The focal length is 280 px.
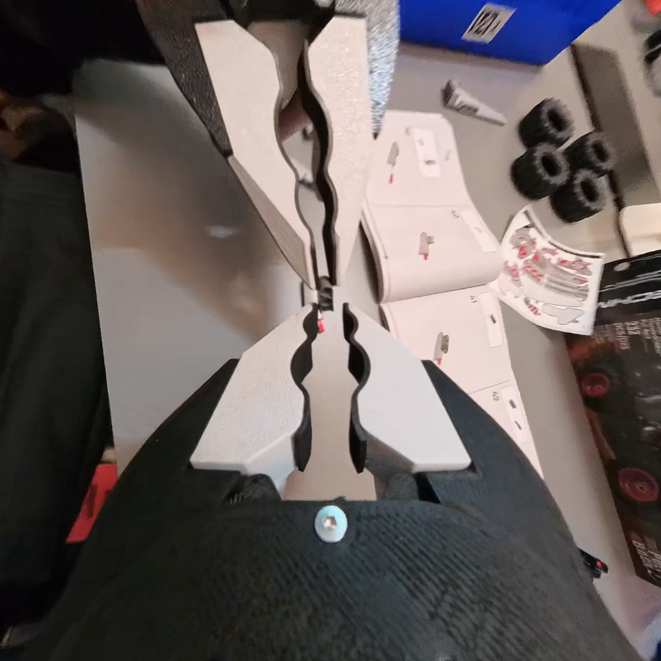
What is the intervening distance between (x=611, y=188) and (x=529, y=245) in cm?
19.9

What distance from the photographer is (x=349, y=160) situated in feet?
0.390

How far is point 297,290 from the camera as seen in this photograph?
0.226 m

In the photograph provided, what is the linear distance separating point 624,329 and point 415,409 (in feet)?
1.011

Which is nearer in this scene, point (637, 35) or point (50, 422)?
point (50, 422)

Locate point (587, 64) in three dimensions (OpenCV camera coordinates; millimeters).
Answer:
(368, -380, 396)

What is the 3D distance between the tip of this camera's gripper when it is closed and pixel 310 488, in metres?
0.142

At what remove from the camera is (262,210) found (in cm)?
11.9

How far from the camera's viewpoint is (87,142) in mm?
197

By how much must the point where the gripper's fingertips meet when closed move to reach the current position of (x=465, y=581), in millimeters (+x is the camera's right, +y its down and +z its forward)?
(21, 53, -110)

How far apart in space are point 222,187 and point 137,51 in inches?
3.47

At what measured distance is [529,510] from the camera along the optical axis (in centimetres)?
5.5

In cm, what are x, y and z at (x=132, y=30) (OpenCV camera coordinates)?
(-12.0, -18.1, 16.7)

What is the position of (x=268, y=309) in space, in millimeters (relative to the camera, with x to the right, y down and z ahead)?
(-48, -17, 217)

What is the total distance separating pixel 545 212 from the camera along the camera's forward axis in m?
0.326

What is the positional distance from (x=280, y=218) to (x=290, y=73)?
72 millimetres

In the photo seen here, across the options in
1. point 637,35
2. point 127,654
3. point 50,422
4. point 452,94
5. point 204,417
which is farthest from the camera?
point 637,35

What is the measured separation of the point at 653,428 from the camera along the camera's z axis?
9.80 inches

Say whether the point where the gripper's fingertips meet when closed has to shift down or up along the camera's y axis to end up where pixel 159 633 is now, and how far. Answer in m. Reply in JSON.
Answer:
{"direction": "down", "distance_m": 0.056}

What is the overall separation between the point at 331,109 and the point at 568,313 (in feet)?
1.036

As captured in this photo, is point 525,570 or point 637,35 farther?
point 637,35

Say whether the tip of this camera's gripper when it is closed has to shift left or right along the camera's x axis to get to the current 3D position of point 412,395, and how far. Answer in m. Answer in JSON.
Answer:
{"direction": "right", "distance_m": 0.024}

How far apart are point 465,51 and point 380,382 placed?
439mm

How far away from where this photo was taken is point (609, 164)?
1.094 ft

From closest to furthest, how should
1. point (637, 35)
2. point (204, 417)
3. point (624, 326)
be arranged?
1. point (204, 417)
2. point (624, 326)
3. point (637, 35)

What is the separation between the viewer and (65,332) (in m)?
0.186

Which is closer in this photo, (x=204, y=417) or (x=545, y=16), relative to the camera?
(x=204, y=417)
